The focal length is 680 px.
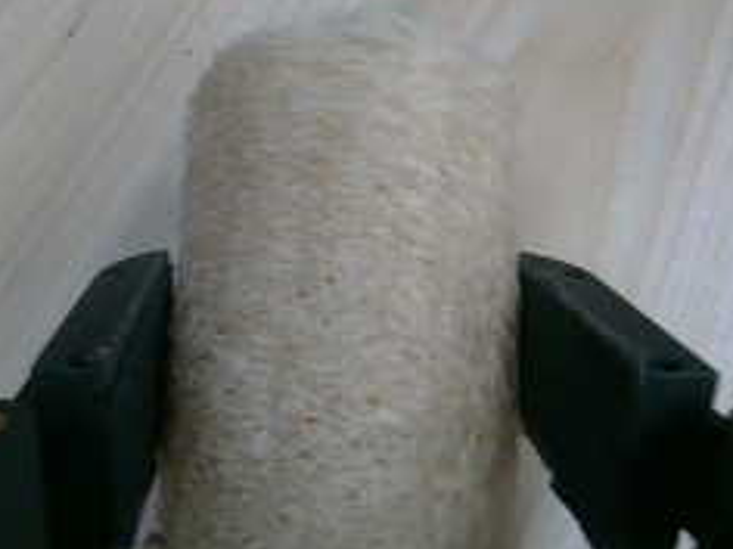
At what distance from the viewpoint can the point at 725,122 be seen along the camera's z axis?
138 millimetres

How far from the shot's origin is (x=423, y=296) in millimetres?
81

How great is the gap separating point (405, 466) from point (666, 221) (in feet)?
0.269

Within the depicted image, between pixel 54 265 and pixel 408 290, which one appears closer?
pixel 408 290

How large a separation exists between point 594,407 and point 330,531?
0.032 metres

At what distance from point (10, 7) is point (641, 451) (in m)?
0.146

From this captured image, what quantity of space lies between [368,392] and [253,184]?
0.029 metres

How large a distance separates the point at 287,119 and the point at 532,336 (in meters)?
0.042

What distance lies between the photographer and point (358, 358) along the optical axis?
0.077 metres

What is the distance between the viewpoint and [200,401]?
0.255ft

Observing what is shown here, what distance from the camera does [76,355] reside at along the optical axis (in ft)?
0.224

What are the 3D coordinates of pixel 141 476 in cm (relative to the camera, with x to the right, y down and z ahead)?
(-2.6, 2.3, 7.6)

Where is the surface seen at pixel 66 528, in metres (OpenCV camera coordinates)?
(-0.032, 0.027, 0.068)

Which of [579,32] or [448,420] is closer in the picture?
[448,420]

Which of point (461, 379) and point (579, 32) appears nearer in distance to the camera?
point (461, 379)

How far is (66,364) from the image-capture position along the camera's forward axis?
0.220 feet

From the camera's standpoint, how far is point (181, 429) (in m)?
0.079

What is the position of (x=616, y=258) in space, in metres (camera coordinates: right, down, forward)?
(0.045, -0.003, 0.130)

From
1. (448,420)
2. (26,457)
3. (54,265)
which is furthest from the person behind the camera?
(54,265)

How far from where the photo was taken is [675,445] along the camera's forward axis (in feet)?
0.243

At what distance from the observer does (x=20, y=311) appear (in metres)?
0.122

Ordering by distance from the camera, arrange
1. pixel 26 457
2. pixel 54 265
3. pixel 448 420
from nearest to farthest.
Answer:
pixel 26 457 < pixel 448 420 < pixel 54 265

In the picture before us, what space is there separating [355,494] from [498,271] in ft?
0.114
